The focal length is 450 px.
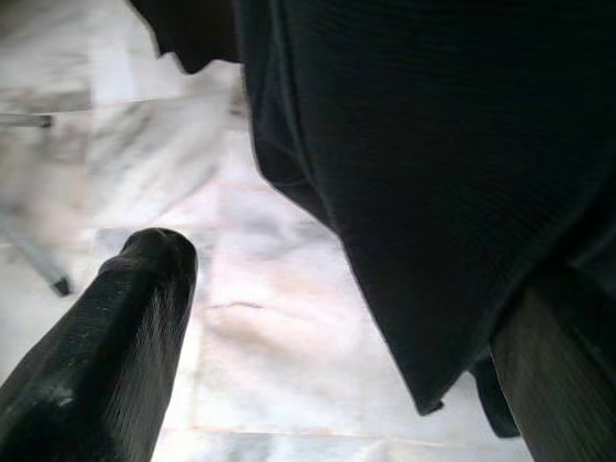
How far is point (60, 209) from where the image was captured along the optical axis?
3.082ft

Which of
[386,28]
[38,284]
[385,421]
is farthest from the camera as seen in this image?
[38,284]

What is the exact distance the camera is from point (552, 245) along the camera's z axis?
0.07 meters

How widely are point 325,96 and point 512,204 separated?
0.03 m

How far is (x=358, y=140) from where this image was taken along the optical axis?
7.3 cm

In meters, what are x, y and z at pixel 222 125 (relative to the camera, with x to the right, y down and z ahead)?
(-0.176, -0.215, 0.923)

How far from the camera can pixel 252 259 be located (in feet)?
2.67

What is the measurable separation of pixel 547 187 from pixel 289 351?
0.71 metres

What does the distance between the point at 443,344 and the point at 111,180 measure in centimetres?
96.2

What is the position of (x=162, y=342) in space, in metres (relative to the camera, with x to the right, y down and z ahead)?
(-0.025, 0.019, 0.077)

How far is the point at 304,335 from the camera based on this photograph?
748 mm

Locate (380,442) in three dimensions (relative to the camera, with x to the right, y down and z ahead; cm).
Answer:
(10.6, 31.1, 66.2)

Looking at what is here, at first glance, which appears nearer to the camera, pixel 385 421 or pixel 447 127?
pixel 447 127

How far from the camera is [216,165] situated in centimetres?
89.2

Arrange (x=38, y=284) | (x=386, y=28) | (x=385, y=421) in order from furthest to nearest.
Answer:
(x=38, y=284), (x=385, y=421), (x=386, y=28)

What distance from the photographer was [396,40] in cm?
6.1

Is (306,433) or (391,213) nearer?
(391,213)

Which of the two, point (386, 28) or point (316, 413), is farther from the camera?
point (316, 413)

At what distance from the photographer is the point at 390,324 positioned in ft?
0.32

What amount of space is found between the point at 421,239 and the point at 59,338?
5.8cm

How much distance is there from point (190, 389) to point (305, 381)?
0.20m

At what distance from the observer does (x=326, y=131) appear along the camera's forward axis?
0.08 m

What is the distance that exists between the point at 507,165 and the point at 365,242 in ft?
0.09
